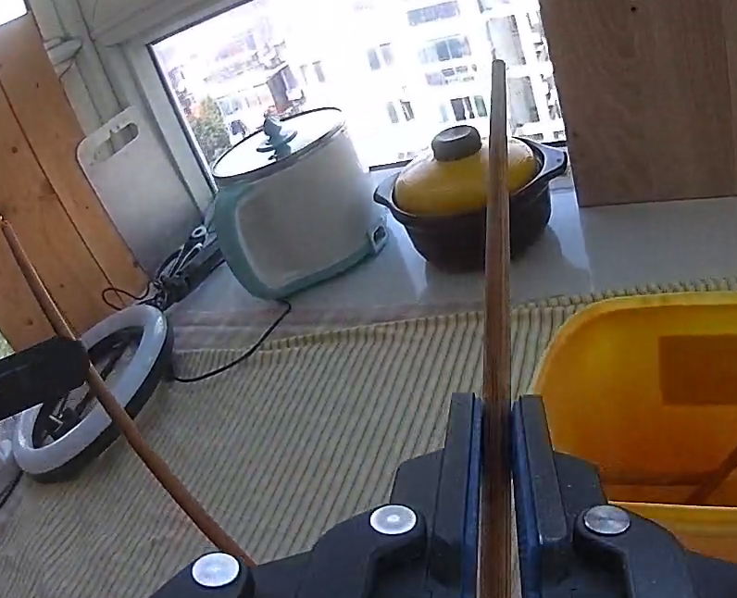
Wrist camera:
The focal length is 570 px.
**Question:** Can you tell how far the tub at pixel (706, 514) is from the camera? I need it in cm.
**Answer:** 15.1

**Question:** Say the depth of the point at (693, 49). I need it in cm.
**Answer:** 42.6

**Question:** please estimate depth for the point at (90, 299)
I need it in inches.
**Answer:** 29.3

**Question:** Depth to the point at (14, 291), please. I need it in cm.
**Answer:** 64.3

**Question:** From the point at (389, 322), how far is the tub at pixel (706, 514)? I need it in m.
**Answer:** 0.387

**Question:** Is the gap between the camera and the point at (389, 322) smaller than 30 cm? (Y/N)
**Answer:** N.

